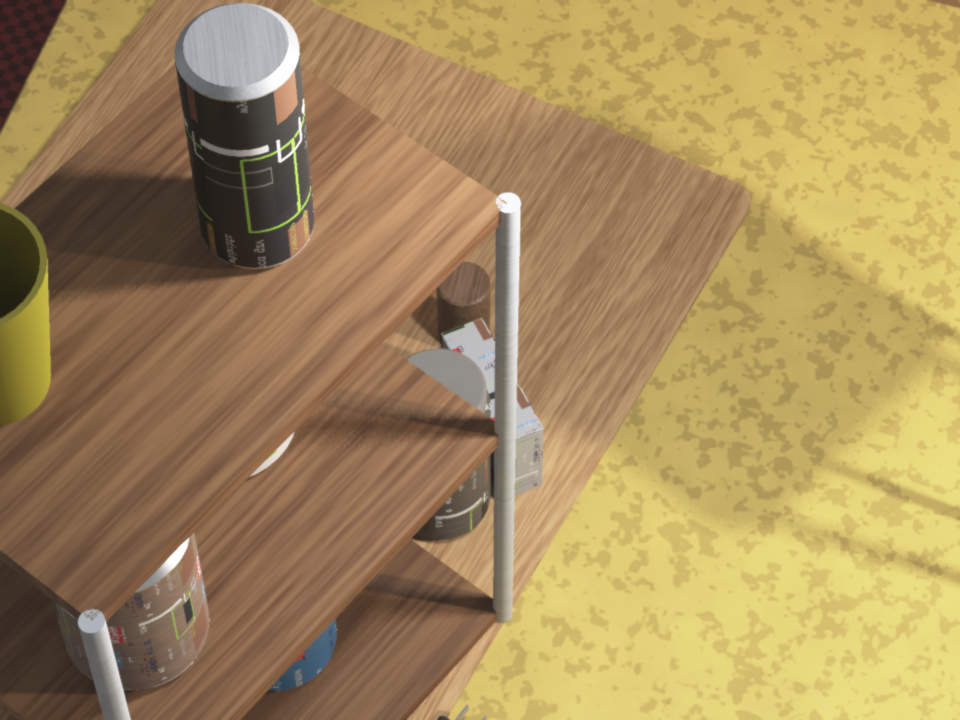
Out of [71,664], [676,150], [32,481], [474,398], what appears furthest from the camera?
[676,150]

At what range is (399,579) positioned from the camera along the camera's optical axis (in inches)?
64.76

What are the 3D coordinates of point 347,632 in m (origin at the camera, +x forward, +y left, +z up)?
(1.626, 0.078, -0.161)

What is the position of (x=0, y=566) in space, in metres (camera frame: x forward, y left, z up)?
(1.418, 0.247, -0.106)

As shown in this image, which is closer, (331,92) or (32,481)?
(32,481)

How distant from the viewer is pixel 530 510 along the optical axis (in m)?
1.683

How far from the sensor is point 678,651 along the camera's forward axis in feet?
5.359

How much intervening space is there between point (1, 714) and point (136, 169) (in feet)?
1.464

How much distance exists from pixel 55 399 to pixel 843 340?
26.40 inches

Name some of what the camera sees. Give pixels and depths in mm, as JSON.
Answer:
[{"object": "cylinder", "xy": [463, 298], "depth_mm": 1697}]

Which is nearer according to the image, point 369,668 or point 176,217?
point 176,217

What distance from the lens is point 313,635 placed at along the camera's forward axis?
140.1 centimetres

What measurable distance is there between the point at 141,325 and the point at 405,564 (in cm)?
43.6

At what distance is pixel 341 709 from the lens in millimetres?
1599

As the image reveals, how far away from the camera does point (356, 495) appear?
144.0cm

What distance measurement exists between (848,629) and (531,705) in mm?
196

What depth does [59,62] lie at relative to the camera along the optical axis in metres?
1.872

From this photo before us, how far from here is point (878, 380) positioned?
173.5 cm
